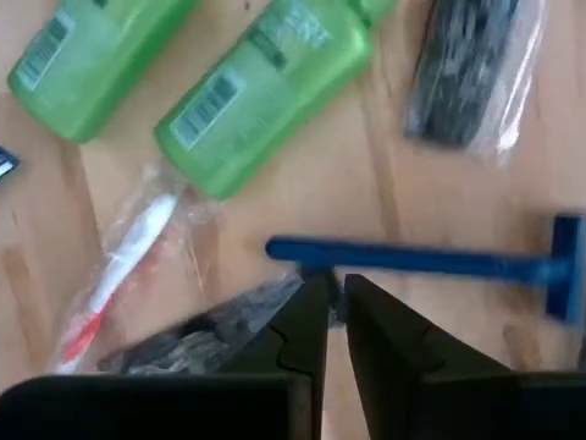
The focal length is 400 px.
Checking the spot at pixel (x=293, y=234) against the spot at pixel (x=446, y=54), the one with less depth is the spot at pixel (x=446, y=54).
The camera sees the blue razor at (x=430, y=259) at a depth of 14.0 cm.
In this image, the depth of the spot at pixel (x=211, y=324) is roughly 17.3 cm.
Of the spot at pixel (x=17, y=143) and the spot at pixel (x=199, y=48), the more remote from the camera is the spot at pixel (x=17, y=143).
The spot at pixel (x=121, y=169) is at a depth of 17.5 cm.
Going straight from the blue razor at (x=430, y=259) to the spot at pixel (x=17, y=143) covers 19.1 cm.
